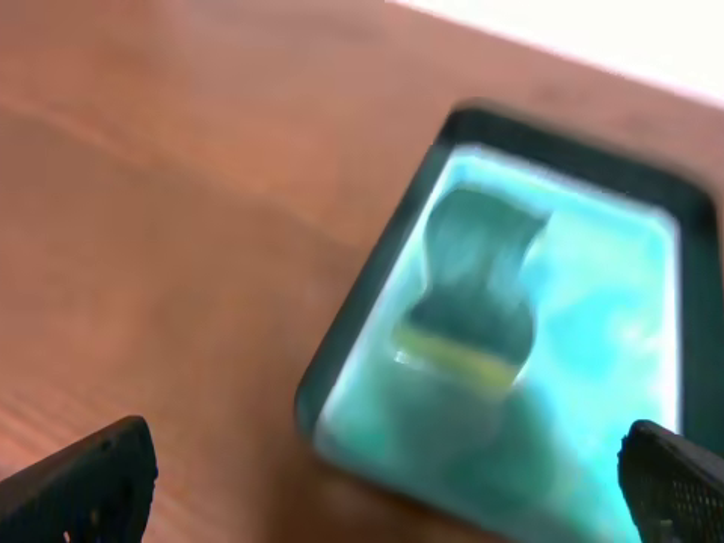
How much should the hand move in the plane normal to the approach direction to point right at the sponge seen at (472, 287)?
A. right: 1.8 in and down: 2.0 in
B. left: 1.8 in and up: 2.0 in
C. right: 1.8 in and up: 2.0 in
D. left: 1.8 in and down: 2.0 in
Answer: A.
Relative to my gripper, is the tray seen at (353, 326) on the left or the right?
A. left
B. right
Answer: A.
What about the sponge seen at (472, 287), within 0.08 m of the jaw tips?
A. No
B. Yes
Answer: A.
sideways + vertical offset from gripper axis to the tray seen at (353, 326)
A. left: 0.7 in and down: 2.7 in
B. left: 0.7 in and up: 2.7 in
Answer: A.
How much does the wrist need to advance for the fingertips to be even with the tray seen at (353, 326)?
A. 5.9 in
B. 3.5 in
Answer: A.
